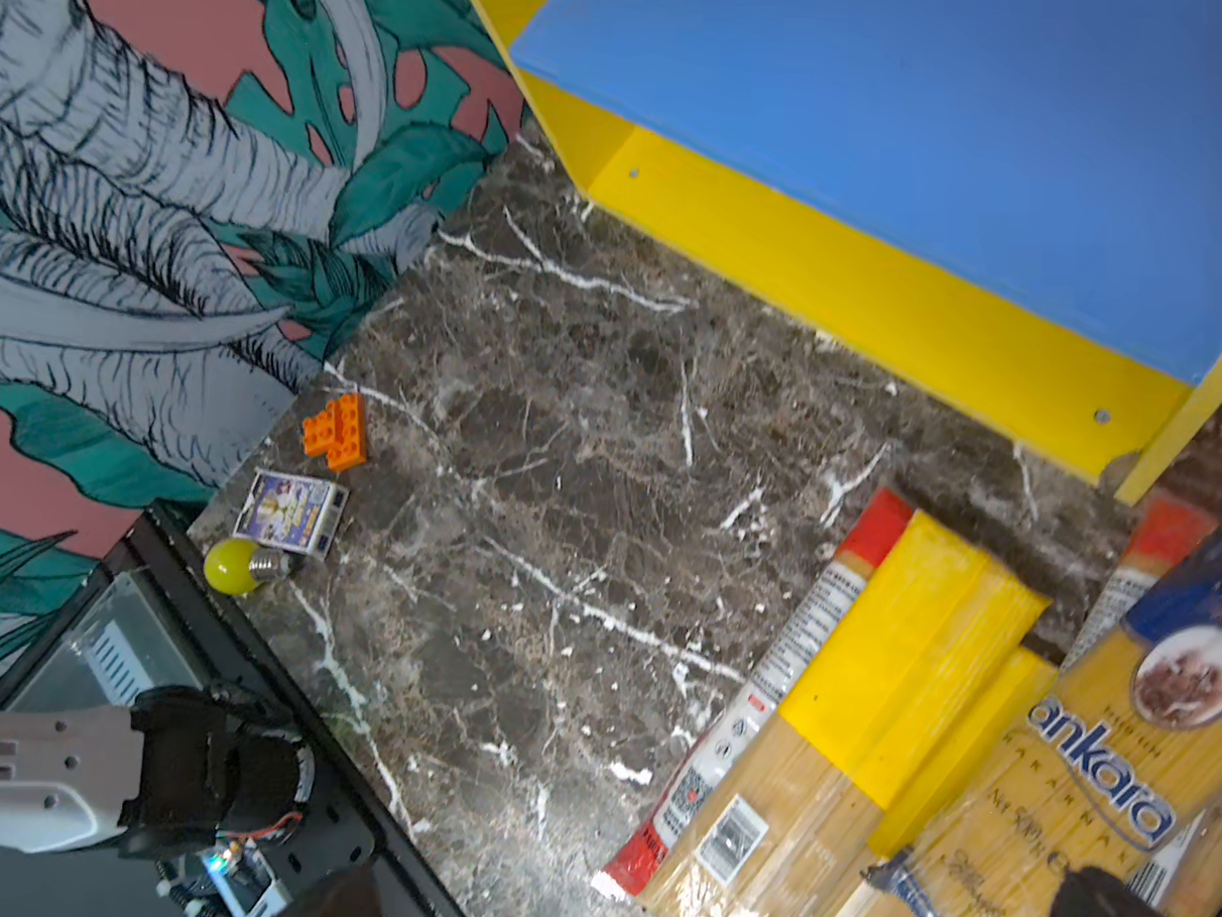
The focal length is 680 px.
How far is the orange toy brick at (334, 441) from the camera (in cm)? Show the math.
Physical span ≈ 6.3 cm
Edge pixels: (332, 400), (337, 472)
Apparent span = sqrt((337 - 332)^2 + (472 - 400)^2) = 72 px
Depth = focal length * physical span / apparent span = 680 * 6.3 / 72 = 59.5 cm
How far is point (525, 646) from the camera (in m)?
0.505
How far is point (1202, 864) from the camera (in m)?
0.340
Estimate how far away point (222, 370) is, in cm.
63.8
